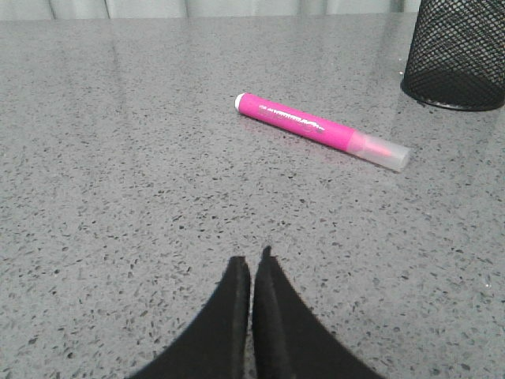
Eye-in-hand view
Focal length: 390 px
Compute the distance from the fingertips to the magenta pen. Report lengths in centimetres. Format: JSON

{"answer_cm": 16.2}

